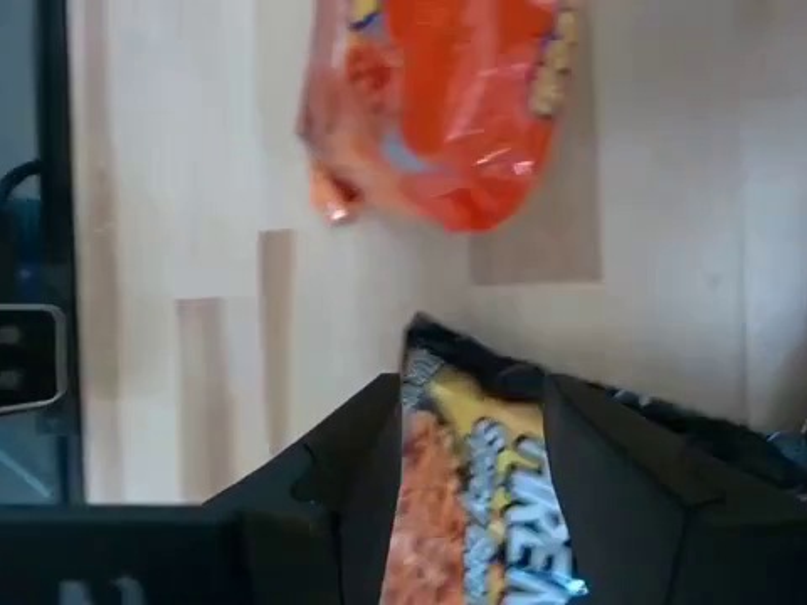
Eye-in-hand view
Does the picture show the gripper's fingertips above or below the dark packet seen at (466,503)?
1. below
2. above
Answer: 2
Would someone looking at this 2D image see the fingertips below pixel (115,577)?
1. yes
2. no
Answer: 2
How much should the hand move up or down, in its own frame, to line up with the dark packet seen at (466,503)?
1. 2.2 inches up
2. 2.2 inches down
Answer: 2
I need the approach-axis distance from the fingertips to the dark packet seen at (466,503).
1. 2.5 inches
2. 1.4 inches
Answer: 2
